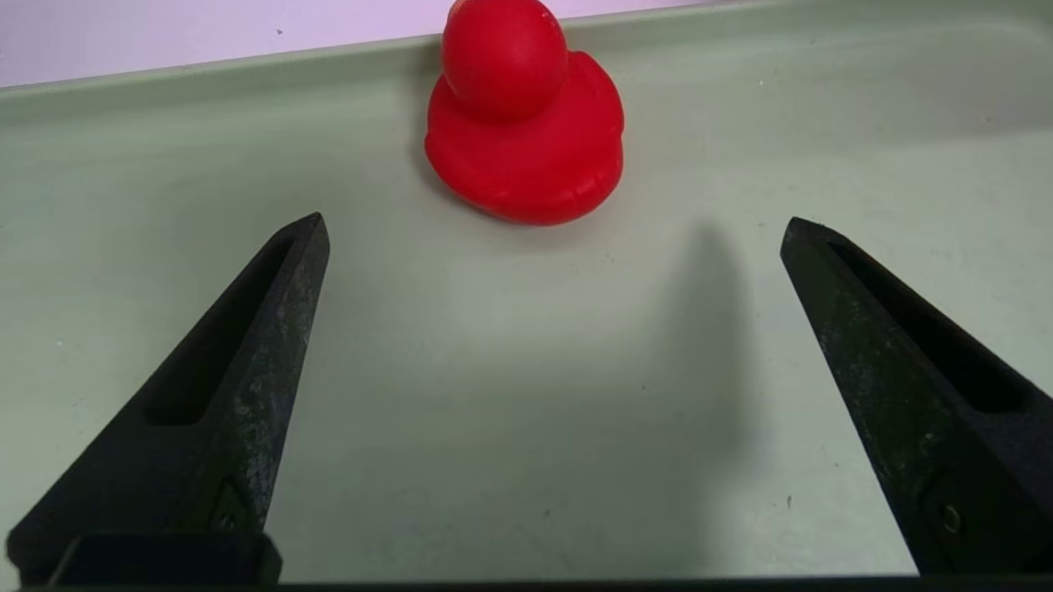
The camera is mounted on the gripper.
<question>Can I get the width of the red rubber duck at column 521, row 117 in centimetres? Reply in plain English.</question>
<answer>My estimate is 5 centimeters.</answer>
<question>Which one is closer up, the red rubber duck at column 521, row 117 or the green tray at column 95, row 212? Reply in plain English.</question>
<answer>That's the red rubber duck.</answer>
<question>What is the true 3D distance from the red rubber duck at column 521, row 117 to the green tray at column 95, row 212 in centimetres? Reply in plain English.</question>
<answer>Looks like 12 centimeters.</answer>
